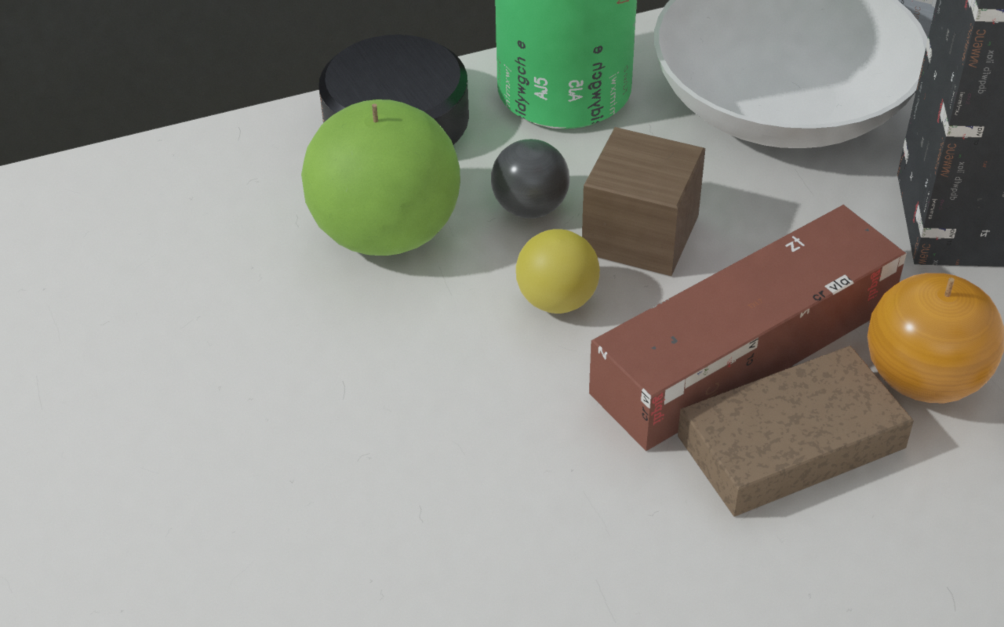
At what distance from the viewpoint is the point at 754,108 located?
89.6 cm

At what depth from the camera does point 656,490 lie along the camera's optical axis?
71.0 cm

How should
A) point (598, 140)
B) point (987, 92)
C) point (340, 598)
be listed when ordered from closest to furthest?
point (340, 598)
point (987, 92)
point (598, 140)

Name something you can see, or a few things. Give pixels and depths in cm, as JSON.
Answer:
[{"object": "box", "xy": [793, 429], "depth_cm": 70.6}, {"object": "cube", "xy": [642, 200], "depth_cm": 77.6}]

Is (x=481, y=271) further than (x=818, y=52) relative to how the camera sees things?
No

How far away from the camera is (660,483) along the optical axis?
71.3cm

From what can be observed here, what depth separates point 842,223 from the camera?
77.5 cm

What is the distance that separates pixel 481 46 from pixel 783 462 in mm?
790

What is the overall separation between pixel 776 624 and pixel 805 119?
1.119 ft

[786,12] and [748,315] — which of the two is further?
[786,12]

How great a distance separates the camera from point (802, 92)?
906 mm

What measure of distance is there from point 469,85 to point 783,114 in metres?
0.187

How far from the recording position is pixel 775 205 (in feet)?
2.769

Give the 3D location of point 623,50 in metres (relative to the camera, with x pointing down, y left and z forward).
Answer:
(-0.148, -0.068, 0.864)

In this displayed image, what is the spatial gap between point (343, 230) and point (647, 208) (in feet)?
0.509

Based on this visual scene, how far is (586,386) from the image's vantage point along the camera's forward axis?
755mm

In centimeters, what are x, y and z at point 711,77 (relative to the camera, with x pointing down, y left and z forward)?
(-14.1, -12.5, 91.5)

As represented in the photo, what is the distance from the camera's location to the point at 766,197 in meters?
0.849
